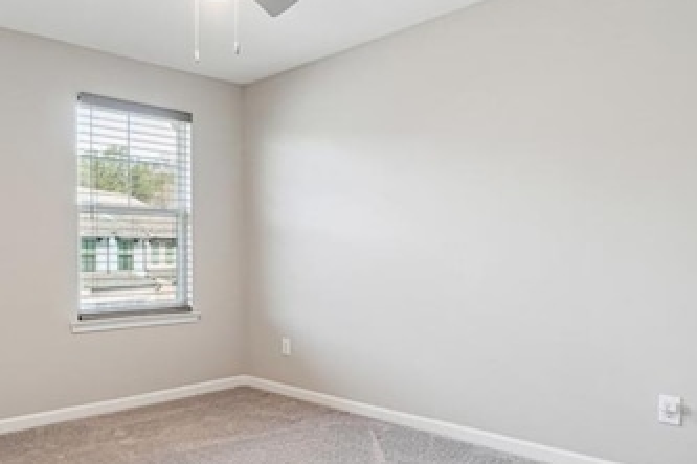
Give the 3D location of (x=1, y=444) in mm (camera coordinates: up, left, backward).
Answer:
(-1194, 1955, -3082)

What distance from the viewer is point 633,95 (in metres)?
2.99

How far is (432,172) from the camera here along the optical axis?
145 inches

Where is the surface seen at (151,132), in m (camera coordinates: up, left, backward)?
(0.71, 1.43, -4.22)

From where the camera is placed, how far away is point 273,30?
3719 millimetres

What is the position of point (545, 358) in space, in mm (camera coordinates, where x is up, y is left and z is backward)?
(-658, -981, -3209)

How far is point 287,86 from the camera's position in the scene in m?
4.50

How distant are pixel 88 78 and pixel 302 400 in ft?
8.68

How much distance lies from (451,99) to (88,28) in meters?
2.17

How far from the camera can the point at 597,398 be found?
3036 mm

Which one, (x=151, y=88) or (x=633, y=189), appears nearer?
(x=633, y=189)

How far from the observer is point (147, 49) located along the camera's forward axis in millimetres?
3894

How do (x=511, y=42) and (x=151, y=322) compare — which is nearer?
(x=511, y=42)

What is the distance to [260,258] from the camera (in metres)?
4.65

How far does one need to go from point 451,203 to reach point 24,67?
2678 millimetres

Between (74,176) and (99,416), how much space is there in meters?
1.57

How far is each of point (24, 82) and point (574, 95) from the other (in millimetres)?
3076

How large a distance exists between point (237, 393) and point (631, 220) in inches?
112

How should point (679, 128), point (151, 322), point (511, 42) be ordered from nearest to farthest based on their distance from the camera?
point (679, 128) → point (511, 42) → point (151, 322)

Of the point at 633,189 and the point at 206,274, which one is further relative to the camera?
the point at 206,274

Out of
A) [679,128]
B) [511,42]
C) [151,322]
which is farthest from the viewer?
[151,322]

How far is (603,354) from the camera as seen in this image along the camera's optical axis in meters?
3.03

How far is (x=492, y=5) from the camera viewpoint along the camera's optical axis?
3.45 m
